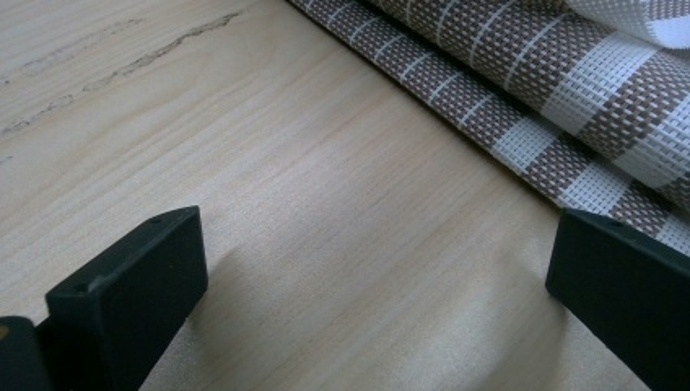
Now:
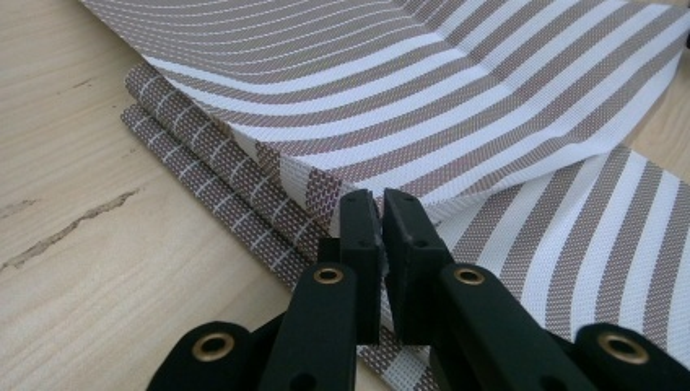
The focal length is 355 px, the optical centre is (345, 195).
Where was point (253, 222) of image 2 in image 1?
[376, 28]
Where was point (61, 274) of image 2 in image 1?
[168, 83]
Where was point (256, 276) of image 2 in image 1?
[381, 93]
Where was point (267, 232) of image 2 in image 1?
[397, 37]
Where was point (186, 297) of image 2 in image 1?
[301, 109]
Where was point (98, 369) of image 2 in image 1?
[209, 170]
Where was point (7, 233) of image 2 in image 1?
[116, 47]
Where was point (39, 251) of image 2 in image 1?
[146, 63]
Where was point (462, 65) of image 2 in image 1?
out of view
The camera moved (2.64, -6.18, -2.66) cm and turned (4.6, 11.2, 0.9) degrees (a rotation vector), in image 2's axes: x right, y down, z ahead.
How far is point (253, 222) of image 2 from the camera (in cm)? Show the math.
In image 1: (376, 28)
Lens distortion: small
Without the rotation = (376, 28) rotated by (-4.6, -11.2, -0.9) degrees = (304, 61)
Disparity in y = 61 - 222 = -161 px
Pixels from centre = 61 - 195 = -134 px
Depth = (focal length * move down - pixels from centre * move ahead) / disparity = (355 * (-6.18) - (-134) * (-2.66)) / (-161) = (-2193.9 - 356.44) / (-161) = -2550.34 / (-161) = 15.8 cm
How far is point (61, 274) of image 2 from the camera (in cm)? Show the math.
In image 1: (168, 83)
Lens distortion: small
Without the rotation = (168, 83) rotated by (-4.6, -11.2, -0.9) degrees = (75, 105)
Disparity in y = 105 - 274 = -169 px
Pixels from centre = 105 - 195 = -90 px
Depth = (focal length * move down - pixels from centre * move ahead) / disparity = (355 * (-6.18) - (-90) * (-2.66)) / (-169) = (-2193.9 - 239.4) / (-169) = -2433.3 / (-169) = 14.4 cm
